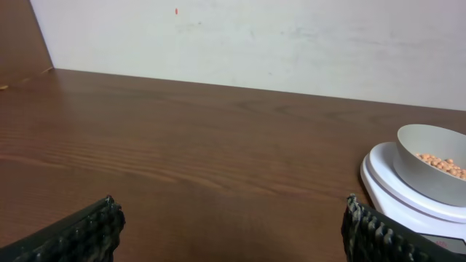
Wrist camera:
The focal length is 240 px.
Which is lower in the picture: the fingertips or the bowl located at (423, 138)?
the fingertips

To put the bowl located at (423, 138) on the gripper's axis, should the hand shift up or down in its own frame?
down

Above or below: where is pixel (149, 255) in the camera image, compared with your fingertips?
below

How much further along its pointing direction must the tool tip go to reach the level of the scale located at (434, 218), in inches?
around 5 in

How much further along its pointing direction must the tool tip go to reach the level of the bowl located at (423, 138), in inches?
around 9 in

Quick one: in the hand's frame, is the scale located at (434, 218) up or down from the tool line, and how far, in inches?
down 5 in

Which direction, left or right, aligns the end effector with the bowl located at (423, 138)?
right

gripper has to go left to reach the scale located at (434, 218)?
no

